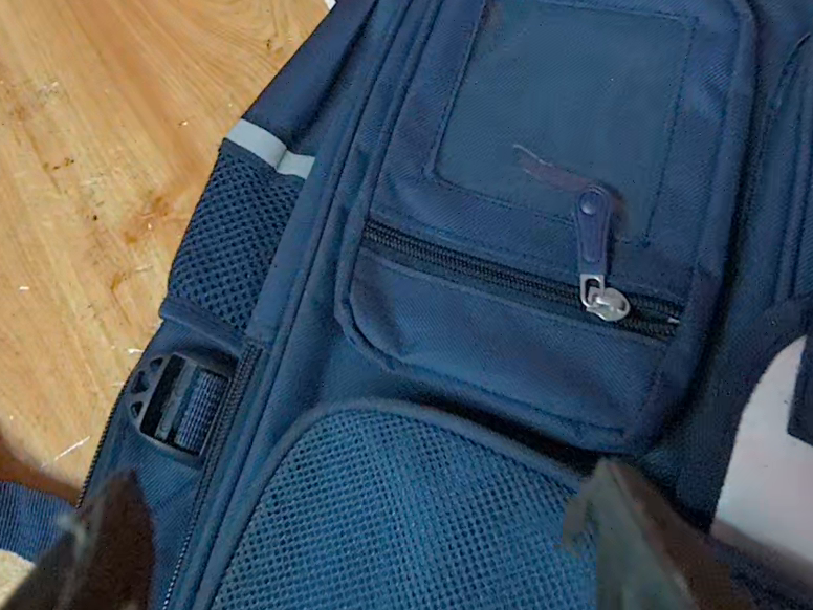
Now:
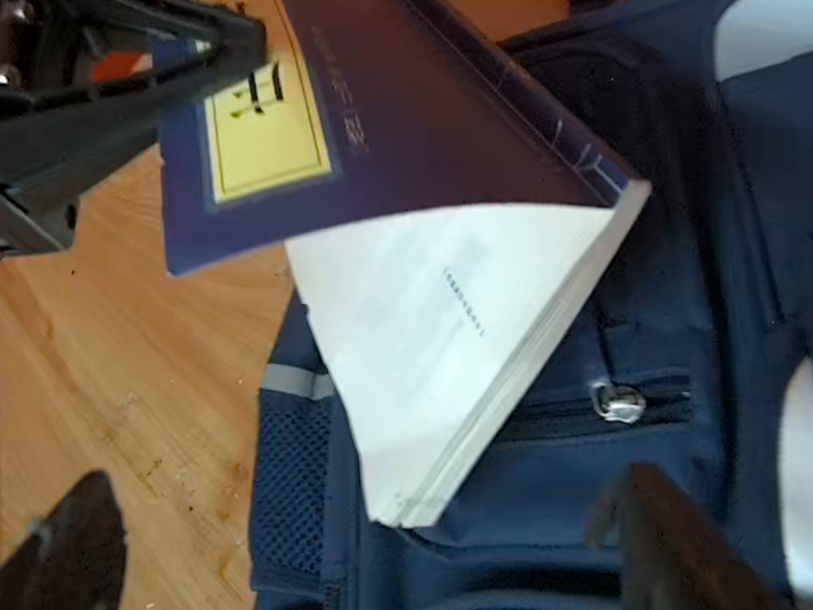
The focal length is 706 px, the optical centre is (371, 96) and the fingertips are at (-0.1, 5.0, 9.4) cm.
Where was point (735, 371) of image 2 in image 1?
[729, 319]
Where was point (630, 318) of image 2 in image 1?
[643, 235]
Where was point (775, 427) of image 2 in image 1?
[752, 380]
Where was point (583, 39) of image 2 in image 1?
out of view
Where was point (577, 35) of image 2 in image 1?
out of view
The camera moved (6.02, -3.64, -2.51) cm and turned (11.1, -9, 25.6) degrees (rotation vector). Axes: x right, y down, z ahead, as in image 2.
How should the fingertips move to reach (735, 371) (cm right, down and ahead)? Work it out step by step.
Match in image 1: (729, 319)
Lens distortion: small
With the camera's turn undone = (729, 319) rotated by (-11.1, 9, -25.6) degrees = (1018, 268)
Shift in x = 1018 - 735 = 283 px
Pixels from centre = 1018 - 371 = 647 px
Depth = (focal length * move right - pixels from centre * move ahead) / shift = (706 * 6.02 - 647 * (-2.51)) / 283 = (4250.12 - (-1623.97)) / 283 = 5874.09 / 283 = 20.8 cm
Right of the camera ~ 10.8 cm
Down from the camera ~ 7.6 cm
From the fingertips = (right, down, depth) - fingertips = (10.8, 7.6, 20.8) - (-0.1, 5.0, 9.4) = (10.9, 2.6, 11.4) cm
Between the fingers? no
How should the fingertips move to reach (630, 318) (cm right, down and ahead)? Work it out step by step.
Match in image 1: (643, 235)
Lens distortion: small
With the camera's turn undone = (643, 235) rotated by (-11.1, 9, -25.6) degrees = (863, 219)
Shift in x = 863 - 630 = 233 px
Pixels from centre = 863 - 371 = 492 px
Depth = (focal length * move right - pixels from centre * move ahead) / shift = (706 * 6.02 - 492 * (-2.51)) / 233 = (4250.12 - (-1234.92)) / 233 = 5485.04 / 233 = 23.5 cm
Right of the camera ~ 8.6 cm
Down from the camera ~ 6.9 cm
From the fingertips = (right, down, depth) - fingertips = (8.6, 6.9, 23.5) - (-0.1, 5.0, 9.4) = (8.7, 1.9, 14.1) cm
Between the fingers? no
